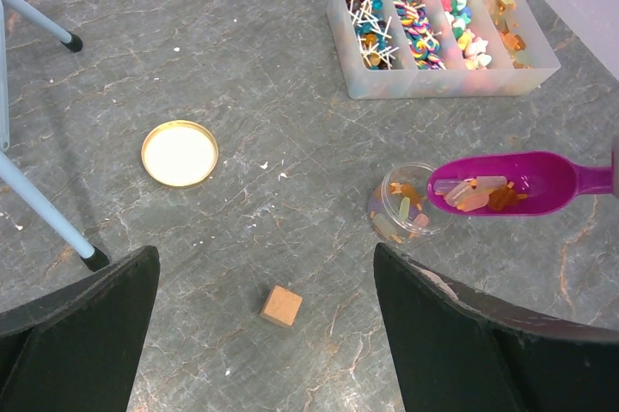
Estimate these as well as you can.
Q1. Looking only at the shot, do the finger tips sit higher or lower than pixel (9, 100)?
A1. lower

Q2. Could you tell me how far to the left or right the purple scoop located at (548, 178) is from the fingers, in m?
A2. right: 0.25 m

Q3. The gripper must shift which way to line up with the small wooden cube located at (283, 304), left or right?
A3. right

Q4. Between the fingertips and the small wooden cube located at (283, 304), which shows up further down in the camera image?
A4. the small wooden cube located at (283, 304)

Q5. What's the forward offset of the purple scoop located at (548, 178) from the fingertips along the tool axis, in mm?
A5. 146 mm

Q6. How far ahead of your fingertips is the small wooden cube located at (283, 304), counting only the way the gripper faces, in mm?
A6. 74 mm

